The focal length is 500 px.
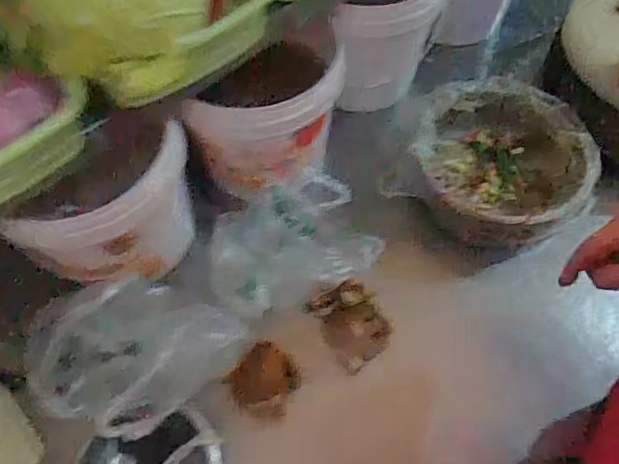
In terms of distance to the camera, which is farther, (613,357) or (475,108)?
(475,108)

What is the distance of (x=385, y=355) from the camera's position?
25.23 inches

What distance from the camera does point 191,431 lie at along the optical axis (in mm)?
577

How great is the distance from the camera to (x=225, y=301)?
0.652 metres

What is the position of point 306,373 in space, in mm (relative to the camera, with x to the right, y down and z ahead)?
(-4, 180, 637)

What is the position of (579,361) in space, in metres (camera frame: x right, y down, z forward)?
(0.329, 0.157, 0.609)

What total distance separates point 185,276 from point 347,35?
398 mm

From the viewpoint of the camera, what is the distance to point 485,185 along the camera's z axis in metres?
0.775

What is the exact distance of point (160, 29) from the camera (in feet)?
1.234

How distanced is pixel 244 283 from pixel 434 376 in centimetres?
27.1

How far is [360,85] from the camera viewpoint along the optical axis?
0.795 metres

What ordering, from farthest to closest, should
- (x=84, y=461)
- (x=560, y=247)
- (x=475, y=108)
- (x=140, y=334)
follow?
1. (x=475, y=108)
2. (x=560, y=247)
3. (x=140, y=334)
4. (x=84, y=461)

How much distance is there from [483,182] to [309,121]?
31.4 cm

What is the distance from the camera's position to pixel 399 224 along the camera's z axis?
0.731m

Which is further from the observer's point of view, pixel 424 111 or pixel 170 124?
pixel 424 111

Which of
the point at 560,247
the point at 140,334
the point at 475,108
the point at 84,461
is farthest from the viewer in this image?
the point at 475,108

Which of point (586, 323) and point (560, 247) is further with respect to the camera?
point (560, 247)

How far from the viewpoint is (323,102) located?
24.08 inches

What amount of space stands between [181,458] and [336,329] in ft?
0.775

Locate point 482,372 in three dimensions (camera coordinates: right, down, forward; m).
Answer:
(0.218, 0.178, 0.631)

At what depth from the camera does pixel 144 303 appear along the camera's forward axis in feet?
2.058

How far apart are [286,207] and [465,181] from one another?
0.295 meters

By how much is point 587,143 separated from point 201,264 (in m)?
0.585
